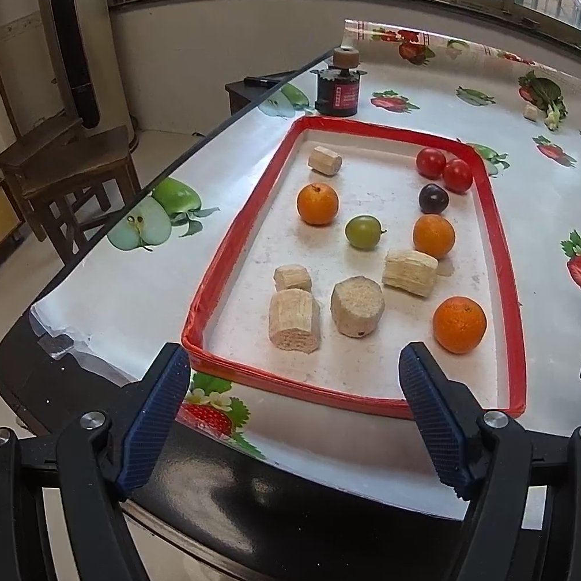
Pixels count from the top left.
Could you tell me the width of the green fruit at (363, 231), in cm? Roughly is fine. roughly 3 cm
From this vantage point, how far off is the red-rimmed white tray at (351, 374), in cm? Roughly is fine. roughly 20 cm
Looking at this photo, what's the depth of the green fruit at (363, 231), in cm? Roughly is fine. roughly 26 cm
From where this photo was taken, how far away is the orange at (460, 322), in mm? roughly 195 mm
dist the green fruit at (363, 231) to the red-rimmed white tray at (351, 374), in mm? roughly 109 mm
